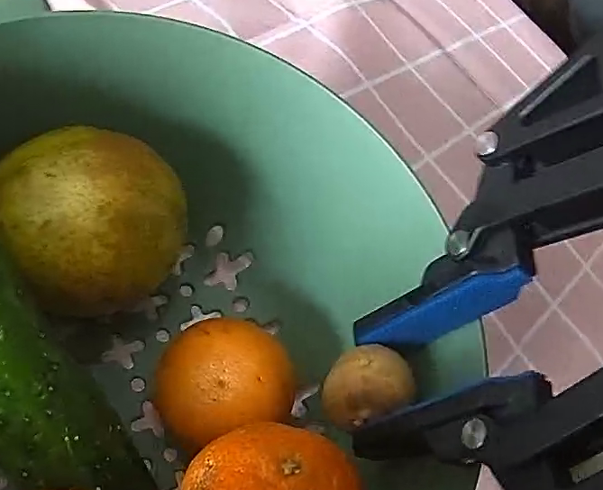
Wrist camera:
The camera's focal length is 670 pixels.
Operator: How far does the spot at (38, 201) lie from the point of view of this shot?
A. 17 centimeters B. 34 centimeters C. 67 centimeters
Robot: A.
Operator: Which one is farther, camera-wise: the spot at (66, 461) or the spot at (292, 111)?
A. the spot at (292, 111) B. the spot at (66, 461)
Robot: A.
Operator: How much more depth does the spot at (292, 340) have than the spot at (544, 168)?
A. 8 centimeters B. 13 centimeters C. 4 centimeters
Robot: A.
